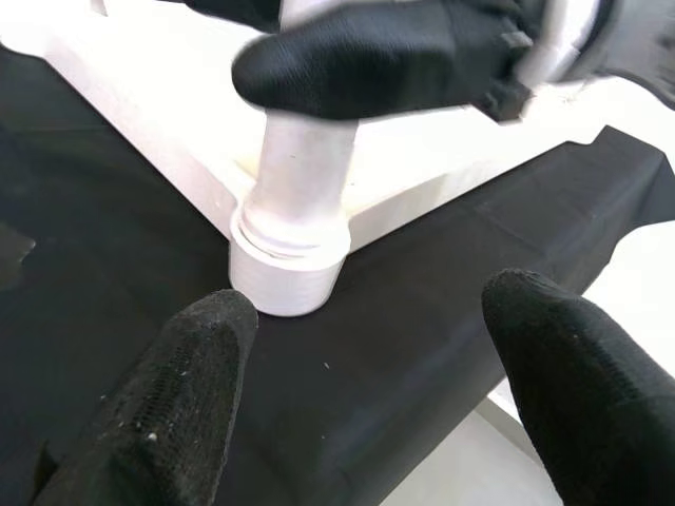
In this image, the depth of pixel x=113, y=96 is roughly 0.269 m.
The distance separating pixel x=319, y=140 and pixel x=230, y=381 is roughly 0.100 m.
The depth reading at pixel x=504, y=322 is 0.091 m.
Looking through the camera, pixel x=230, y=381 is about 0.082 m away.
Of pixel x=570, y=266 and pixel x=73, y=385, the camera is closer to pixel x=73, y=385.
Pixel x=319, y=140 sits 0.157 m from the camera.
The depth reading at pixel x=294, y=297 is 0.200 m.
